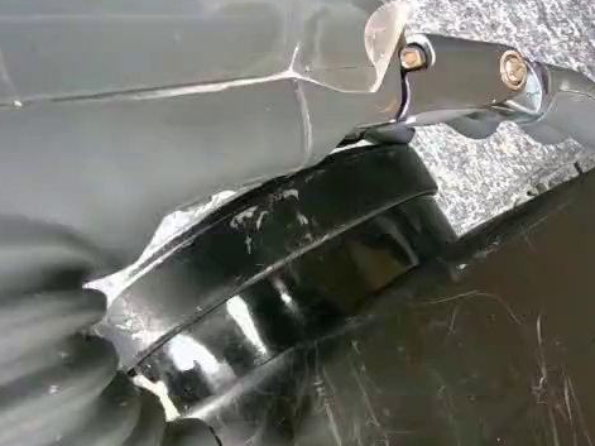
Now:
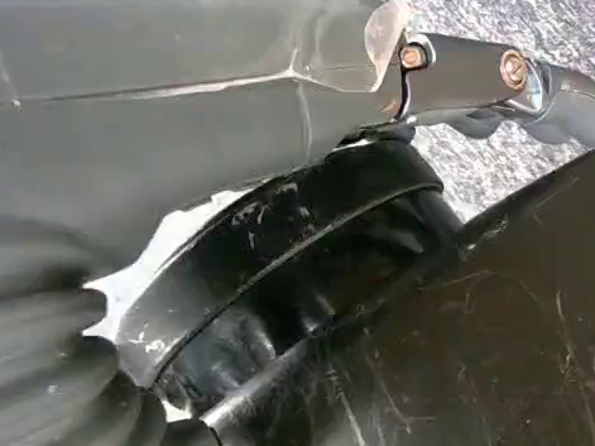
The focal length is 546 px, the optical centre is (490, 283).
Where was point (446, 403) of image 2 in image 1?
[424, 419]
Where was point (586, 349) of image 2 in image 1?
[559, 373]
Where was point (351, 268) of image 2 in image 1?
[344, 278]
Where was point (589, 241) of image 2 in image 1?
[573, 266]
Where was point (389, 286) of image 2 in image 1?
[380, 300]
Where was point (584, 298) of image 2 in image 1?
[562, 323]
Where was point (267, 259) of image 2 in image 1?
[262, 265]
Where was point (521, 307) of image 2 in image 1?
[503, 329]
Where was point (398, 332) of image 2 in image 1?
[385, 348]
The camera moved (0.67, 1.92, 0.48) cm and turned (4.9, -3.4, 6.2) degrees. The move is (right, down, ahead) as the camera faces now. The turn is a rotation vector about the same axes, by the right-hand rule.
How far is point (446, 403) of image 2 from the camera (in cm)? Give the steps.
In image 1: (424, 419)
Lens distortion: small
Corrected for the turn = (424, 419) rotated by (-4.9, 3.4, -6.2) degrees = (473, 474)
Shift in y = 474 - 403 = 71 px
Pixels from centre = 474 - 283 = 191 px
Depth = (focal length * move down - pixels from centre * move ahead) / shift = (546 * 1.92 - 191 * 0.48) / 71 = (1048.32 - 91.68) / 71 = 956.64 / 71 = 13.5 cm
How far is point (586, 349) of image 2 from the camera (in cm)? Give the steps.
In image 1: (559, 373)
Lens distortion: small
Corrected for the turn = (559, 373) rotated by (-4.9, 3.4, -6.2) degrees = (606, 413)
Shift in y = 413 - 349 = 64 px
Pixels from centre = 413 - 283 = 130 px
Depth = (focal length * move down - pixels from centre * move ahead) / shift = (546 * 1.92 - 130 * 0.48) / 64 = (1048.32 - 62.4) / 64 = 985.92 / 64 = 15.4 cm
